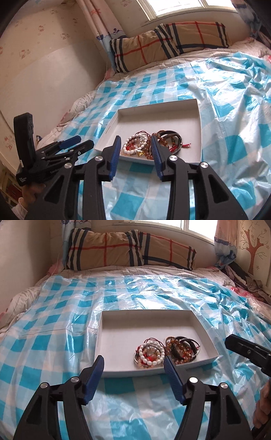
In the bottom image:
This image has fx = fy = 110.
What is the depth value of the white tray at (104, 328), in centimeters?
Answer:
31.0 centimeters
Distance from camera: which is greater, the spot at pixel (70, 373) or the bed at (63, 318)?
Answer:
the bed at (63, 318)
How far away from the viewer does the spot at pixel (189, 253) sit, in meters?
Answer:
0.836 meters
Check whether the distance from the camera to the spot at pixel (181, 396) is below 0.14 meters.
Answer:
yes
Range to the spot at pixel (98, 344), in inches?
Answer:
9.8 inches
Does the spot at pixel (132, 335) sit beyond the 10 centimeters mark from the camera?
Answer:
yes
